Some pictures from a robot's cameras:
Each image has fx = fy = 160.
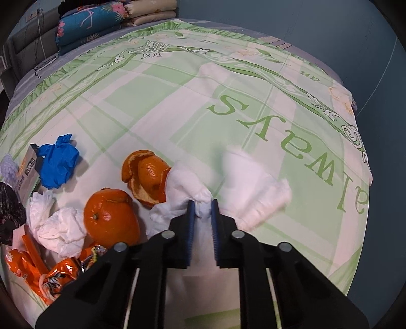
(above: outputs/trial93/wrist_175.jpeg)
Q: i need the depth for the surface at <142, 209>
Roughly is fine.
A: 143 millimetres
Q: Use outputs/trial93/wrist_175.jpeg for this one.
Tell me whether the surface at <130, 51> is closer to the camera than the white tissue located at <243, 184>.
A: no
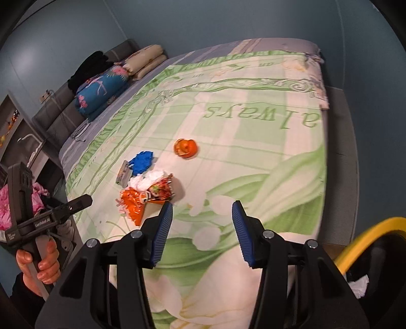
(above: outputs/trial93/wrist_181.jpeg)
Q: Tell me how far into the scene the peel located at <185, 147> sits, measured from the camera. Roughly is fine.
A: 382 millimetres
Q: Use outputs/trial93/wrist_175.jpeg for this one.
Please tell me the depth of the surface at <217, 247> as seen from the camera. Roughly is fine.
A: 75 millimetres
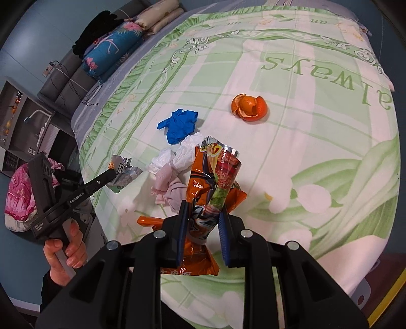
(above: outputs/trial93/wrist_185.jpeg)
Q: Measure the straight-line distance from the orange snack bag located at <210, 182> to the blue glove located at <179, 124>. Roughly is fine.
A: 219 millimetres
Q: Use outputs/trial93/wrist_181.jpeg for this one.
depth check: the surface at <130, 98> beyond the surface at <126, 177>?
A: yes
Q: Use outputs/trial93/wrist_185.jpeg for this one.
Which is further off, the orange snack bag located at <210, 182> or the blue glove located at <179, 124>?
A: the blue glove
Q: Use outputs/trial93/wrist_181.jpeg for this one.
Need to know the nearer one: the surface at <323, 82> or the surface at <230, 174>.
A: the surface at <230, 174>
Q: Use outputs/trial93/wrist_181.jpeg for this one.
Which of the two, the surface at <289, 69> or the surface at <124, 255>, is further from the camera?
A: the surface at <289, 69>
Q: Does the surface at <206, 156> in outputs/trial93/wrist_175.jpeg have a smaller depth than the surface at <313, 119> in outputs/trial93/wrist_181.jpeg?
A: yes
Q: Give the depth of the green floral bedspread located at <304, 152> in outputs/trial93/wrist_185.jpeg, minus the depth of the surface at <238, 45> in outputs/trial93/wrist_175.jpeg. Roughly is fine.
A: -228 millimetres
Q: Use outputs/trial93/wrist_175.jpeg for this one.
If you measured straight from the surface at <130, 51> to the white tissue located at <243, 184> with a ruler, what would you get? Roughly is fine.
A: 529 millimetres
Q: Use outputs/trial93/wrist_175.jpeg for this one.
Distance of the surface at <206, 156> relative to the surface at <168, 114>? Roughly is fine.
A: 89 millimetres
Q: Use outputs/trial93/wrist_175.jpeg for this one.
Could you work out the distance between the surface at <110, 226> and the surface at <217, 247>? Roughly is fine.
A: 83 millimetres
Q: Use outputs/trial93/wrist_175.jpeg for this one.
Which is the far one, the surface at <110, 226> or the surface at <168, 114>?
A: the surface at <168, 114>
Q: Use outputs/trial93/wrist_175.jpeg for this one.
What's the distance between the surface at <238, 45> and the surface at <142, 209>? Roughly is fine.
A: 580 millimetres
